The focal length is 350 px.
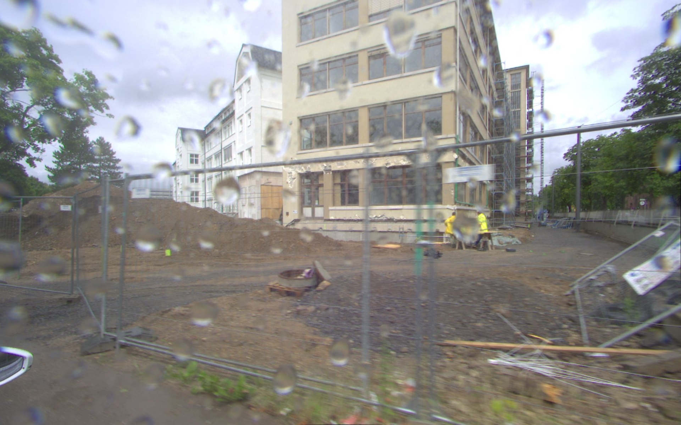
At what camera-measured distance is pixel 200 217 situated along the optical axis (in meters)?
18.4

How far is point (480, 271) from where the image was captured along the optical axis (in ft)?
31.4

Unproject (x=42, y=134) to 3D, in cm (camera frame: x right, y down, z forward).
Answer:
(-1335, -365, 1555)

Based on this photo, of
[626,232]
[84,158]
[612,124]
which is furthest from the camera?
[84,158]

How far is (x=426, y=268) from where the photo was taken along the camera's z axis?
1082cm

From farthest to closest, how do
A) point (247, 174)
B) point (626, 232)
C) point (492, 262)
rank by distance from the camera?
point (247, 174)
point (626, 232)
point (492, 262)

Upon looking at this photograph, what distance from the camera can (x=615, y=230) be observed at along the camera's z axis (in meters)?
21.6

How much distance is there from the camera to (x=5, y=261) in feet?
37.1

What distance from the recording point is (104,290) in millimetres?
7672

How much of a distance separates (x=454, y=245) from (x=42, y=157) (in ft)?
78.1

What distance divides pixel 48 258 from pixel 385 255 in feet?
40.1

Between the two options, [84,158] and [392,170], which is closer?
[392,170]

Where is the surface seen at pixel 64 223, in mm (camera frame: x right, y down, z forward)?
(-13962, 209, 17580)

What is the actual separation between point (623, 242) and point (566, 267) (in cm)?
1339

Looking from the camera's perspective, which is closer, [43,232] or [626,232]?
[43,232]

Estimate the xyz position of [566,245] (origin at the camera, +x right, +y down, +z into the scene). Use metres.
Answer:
(12.46, 1.40, 19.22)

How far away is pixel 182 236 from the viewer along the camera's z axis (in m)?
17.5

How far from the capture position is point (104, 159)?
68.3m

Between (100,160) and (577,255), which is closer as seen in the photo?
(577,255)

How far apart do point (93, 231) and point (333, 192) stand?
14.9 m

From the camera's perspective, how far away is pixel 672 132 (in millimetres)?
21638

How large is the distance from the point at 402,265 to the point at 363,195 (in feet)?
44.7

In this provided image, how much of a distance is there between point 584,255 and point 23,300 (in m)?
16.9
